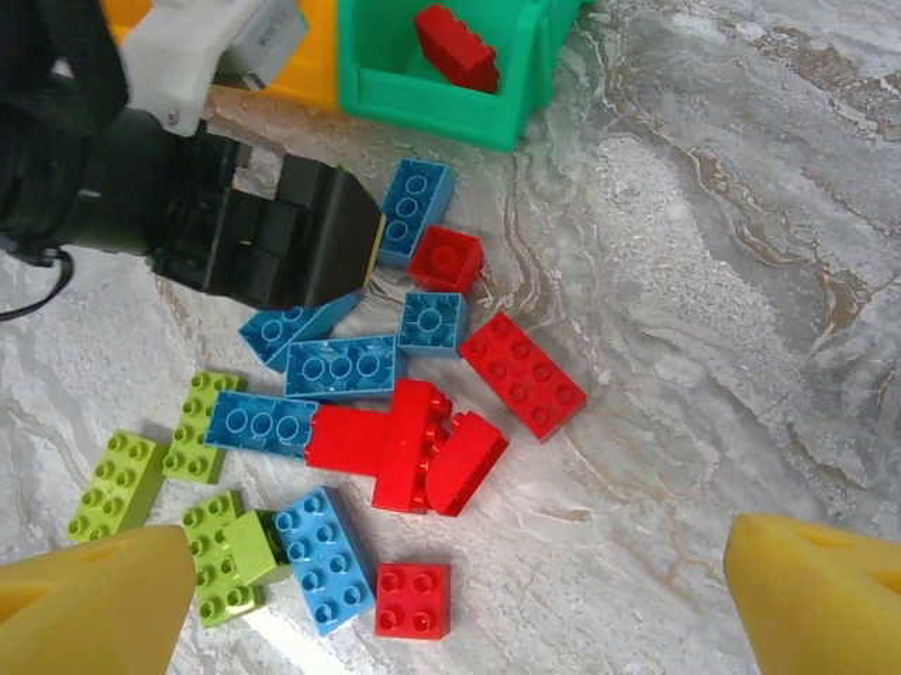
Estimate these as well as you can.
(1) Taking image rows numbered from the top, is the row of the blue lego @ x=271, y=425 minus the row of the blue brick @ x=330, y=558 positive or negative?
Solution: Negative
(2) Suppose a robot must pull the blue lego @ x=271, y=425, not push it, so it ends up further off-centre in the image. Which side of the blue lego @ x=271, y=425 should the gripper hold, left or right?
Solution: Left
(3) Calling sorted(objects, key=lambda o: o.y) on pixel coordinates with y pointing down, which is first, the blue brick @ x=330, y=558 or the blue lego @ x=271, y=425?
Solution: The blue lego
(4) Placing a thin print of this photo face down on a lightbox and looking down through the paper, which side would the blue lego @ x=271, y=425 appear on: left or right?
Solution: Right
